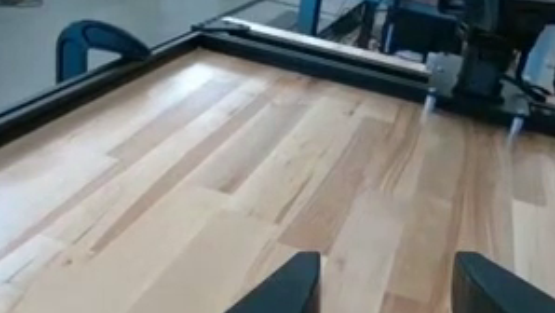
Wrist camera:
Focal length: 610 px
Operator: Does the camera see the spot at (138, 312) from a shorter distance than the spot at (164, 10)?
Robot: Yep
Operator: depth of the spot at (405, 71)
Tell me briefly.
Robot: 80.2 cm from the camera.
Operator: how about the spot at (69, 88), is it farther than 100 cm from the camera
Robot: Nope
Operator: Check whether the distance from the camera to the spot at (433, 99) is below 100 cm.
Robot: Yep
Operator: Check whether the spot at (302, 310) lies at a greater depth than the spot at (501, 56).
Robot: Nope
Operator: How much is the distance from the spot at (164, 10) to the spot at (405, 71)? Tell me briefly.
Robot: Straight line: 378.4 cm.
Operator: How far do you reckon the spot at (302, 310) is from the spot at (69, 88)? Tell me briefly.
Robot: The distance is about 55.1 cm.
